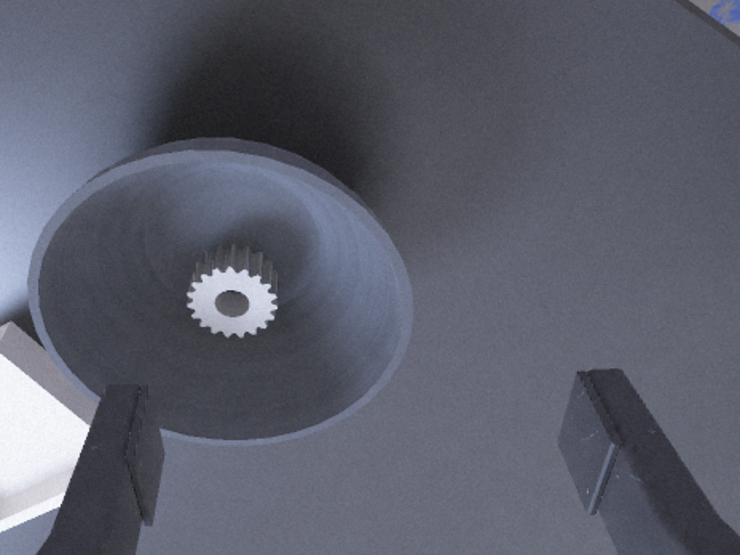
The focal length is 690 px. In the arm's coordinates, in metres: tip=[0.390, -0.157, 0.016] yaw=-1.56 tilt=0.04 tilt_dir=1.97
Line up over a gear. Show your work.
Gear: at (233, 305)
Where the gripper would land: (343, 196)
Gap right in the image ≈ -0.037 m
Gap up in the image ≈ -0.054 m
Image right, in the arm's axes = (cos(yaw), sin(yaw)) = (cos(-1.56), sin(-1.56)) = (0.011, -1.000)
Image up, in the arm's axes = (-sin(yaw), cos(yaw)) = (1.000, 0.011)
Move = gap right * image right + gap up * image up = -0.037 * (0.011, -1.000) + (-0.054) * (1.000, 0.011) = (-0.054, 0.036) m
Goal = tip + move = (0.390, -0.157) + (-0.054, 0.036) = (0.336, -0.121) m
Distance to move = sqrt((-0.054)^2 + 0.036^2) = 0.065 m
Already lined up (within 0.02 m)? 0.065 >= 0.02, so no
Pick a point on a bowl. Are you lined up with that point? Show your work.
Bowl: at (147, 265)
Where the gripper would land: (343, 196)
Gap right in the image ≈ -0.065 m
Gap up in the image ≈ -0.040 m
Image right, in the arm's axes = (cos(yaw), sin(yaw)) = (cos(-1.56), sin(-1.56)) = (0.011, -1.000)
Image up, in the arm's axes = (-sin(yaw), cos(yaw)) = (1.000, 0.011)
Move = gap right * image right + gap up * image up = -0.065 * (0.011, -1.000) + (-0.040) * (1.000, 0.011) = (-0.041, 0.065) m
Goal = tip + move = (0.390, -0.157) + (-0.041, 0.065) = (0.349, -0.092) m
Distance to move = sqrt((-0.041)^2 + 0.065^2) = 0.077 m
Lined up (within 0.02 m)? 0.077 >= 0.02, so no
